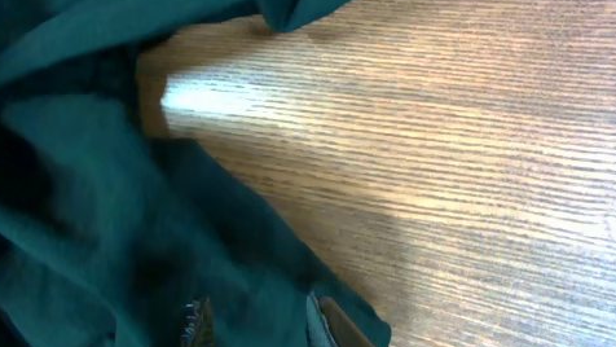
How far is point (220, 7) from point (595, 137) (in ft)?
0.54

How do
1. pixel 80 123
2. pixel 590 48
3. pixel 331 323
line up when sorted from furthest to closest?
pixel 80 123, pixel 590 48, pixel 331 323

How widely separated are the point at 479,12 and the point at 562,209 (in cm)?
8.7

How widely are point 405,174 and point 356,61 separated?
0.06m

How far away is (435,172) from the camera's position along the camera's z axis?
0.19 meters

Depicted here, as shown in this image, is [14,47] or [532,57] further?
[14,47]

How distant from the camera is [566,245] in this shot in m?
0.18

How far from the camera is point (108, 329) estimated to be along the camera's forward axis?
0.20 metres

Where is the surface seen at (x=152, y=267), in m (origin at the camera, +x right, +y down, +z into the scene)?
(-0.073, 0.044, 0.191)

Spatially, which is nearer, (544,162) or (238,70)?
(544,162)

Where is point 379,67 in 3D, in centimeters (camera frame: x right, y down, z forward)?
(3.1, -4.7, 18.9)

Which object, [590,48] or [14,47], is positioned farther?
[14,47]

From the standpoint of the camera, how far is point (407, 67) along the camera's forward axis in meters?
0.19

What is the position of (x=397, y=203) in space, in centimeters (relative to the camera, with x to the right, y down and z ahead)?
(3.9, 1.3, 19.1)

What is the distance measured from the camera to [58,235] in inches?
7.59

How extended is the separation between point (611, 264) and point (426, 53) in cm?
11.0

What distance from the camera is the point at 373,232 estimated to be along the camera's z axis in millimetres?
194

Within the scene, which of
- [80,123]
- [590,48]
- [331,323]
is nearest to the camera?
[331,323]

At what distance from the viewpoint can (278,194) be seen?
0.668ft

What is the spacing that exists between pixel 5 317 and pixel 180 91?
0.15 meters

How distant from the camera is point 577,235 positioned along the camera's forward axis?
177 mm

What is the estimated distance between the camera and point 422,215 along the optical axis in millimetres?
189

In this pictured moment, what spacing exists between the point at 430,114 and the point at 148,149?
0.435 ft
